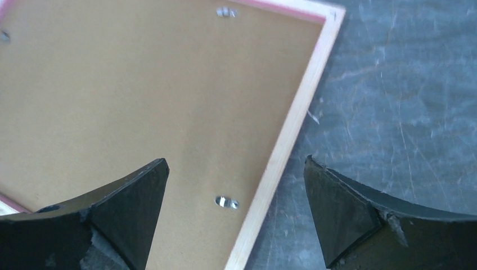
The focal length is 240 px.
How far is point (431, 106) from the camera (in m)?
0.227
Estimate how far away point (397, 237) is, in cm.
6.2
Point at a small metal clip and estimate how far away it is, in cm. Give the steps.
Location: (224, 202)
Endpoints: (215, 199), (238, 205)
Size in pixels = √((238 - 215)² + (205 - 199)²) = 24 px
Physical size ≈ 2.4 cm
Depth = focal length · physical size / size in pixels = 240 · 2.4 / 24 = 24.0 cm
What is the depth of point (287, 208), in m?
0.229
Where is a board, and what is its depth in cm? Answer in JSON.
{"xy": [143, 81], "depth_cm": 28.3}
